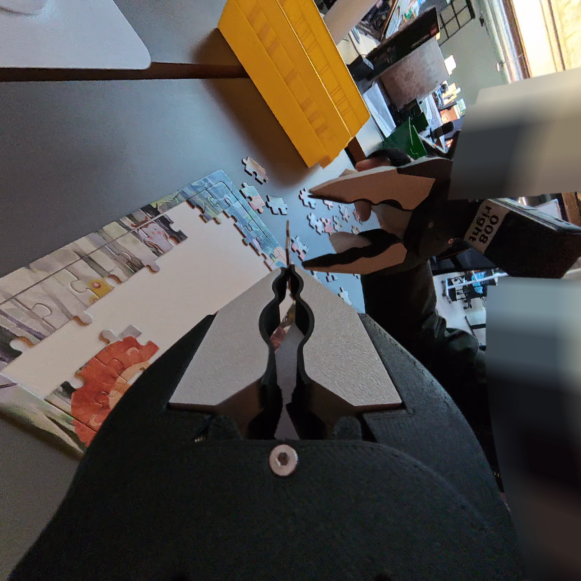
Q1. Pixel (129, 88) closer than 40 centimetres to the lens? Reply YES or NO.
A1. YES.

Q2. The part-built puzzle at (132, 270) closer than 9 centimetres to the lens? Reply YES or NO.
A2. NO.

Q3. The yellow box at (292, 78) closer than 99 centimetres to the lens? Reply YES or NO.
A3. YES.

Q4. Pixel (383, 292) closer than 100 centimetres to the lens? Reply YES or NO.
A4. YES.

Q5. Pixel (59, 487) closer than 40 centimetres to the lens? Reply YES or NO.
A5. YES.

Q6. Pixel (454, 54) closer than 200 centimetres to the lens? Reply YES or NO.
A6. NO.

